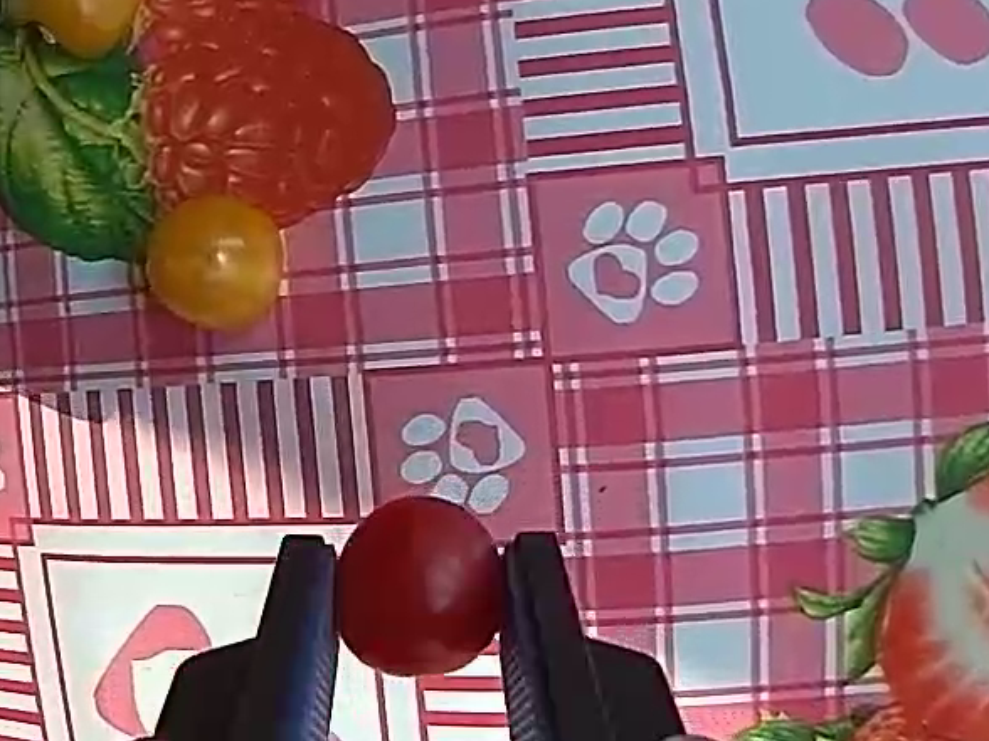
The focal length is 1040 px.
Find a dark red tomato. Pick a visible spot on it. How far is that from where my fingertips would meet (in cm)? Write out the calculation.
Where the fingertips would meet: at (419, 593), depth ≈ 12.9 cm
Dark red tomato: at (423, 568), depth ≈ 11.7 cm
Forward = object depth - fingertip depth = 11.7 - 12.9 = -1.2 cm
Right of the fingertips ≈ 0.0 cm
Down from the fingertips ≈ -0.6 cm
Distance = √(forward² + right² + down²) = √((-1.2)² + 0.0² + (-0.6)²) = 1.3 cm
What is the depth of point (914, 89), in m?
0.145
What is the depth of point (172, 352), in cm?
17.7
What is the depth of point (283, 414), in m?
0.172
